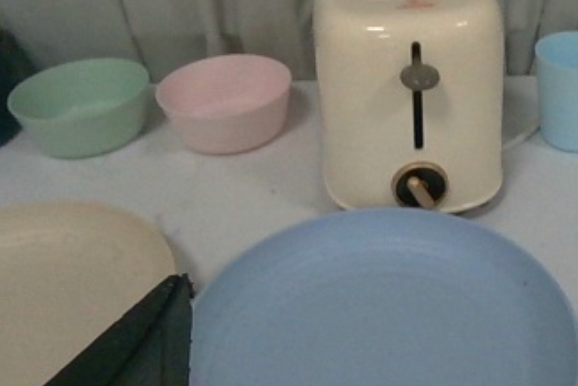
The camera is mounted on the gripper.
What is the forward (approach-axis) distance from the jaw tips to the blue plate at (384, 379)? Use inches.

The blue plate at (384, 379) is 7.7 inches ahead.

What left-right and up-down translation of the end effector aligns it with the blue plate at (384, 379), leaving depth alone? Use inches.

Move 0.6 inches left and 10.1 inches down.

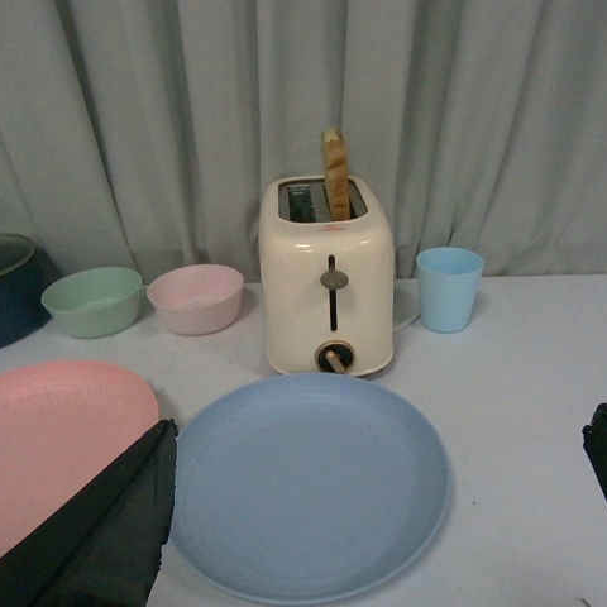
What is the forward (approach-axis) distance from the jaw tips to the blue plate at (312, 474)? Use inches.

The blue plate at (312, 474) is 8.4 inches ahead.

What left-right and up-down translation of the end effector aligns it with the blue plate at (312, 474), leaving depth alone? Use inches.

Move 0.6 inches left and 10.1 inches down.

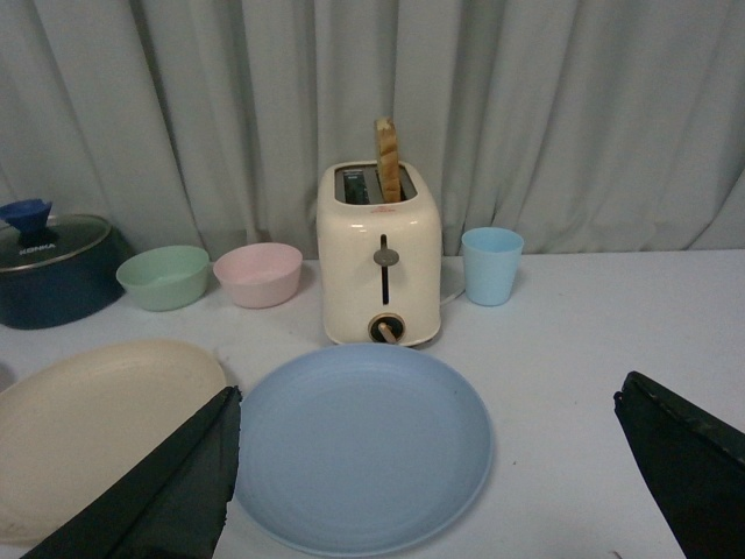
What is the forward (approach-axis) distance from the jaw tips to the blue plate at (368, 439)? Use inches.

The blue plate at (368, 439) is 8.3 inches ahead.

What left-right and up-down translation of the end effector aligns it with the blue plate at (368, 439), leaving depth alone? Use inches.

Move 0.5 inches left and 10.0 inches down.

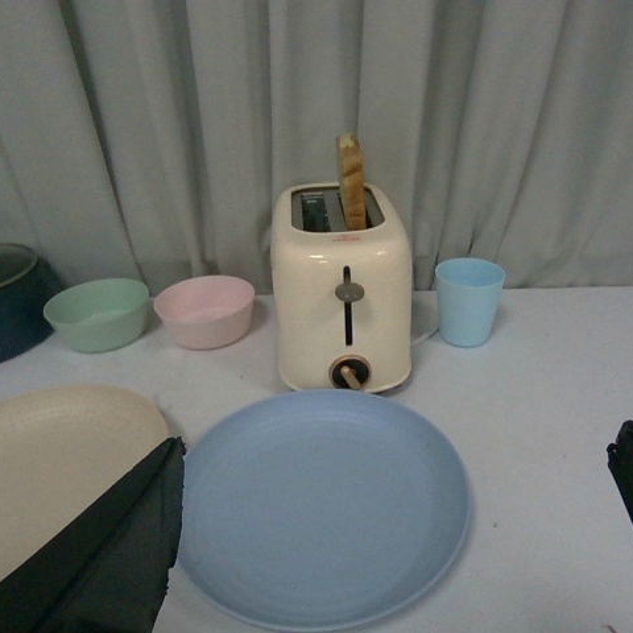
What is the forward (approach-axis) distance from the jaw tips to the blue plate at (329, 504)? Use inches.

The blue plate at (329, 504) is 8.1 inches ahead.

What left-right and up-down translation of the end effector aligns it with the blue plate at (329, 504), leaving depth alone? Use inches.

Move 0.5 inches left and 10.0 inches down.

